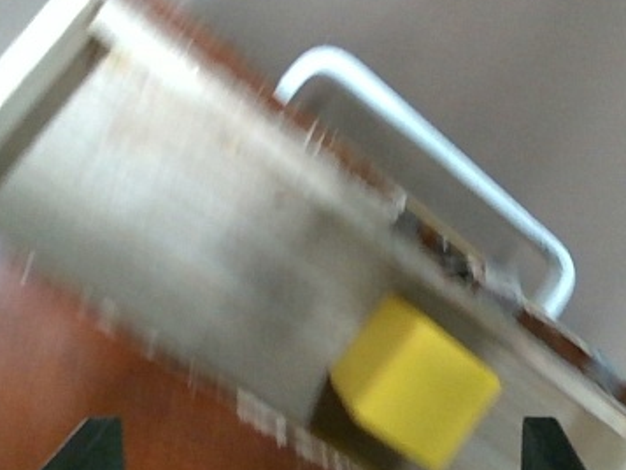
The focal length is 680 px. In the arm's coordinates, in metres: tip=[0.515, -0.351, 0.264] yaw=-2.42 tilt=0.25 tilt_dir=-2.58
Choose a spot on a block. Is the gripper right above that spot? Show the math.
Block: pixel (412, 379)
Where the gripper would land: (263, 285)
Gap right in the picture: about 0.058 m
Gap up in the picture: about -0.037 m
Picture right, in the arm's axes = (cos(yaw), sin(yaw)) = (cos(-2.42), sin(-2.42)) = (-0.751, -0.661)
Picture up, in the arm's axes = (-sin(yaw), cos(yaw)) = (0.661, -0.751)
Move = gap right * picture right + gap up * picture up = 0.058 * (-0.751, -0.661) + (-0.037) * (0.661, -0.751) = (-0.068, -0.011) m
Target = tip + move = (0.515, -0.351) + (-0.068, -0.011) = (0.447, -0.362) m
Length of the move = sqrt((-0.068)^2 + (-0.011)^2) = 0.069 m
Lined up (within 0.02 m)? 0.069 >= 0.02, so no
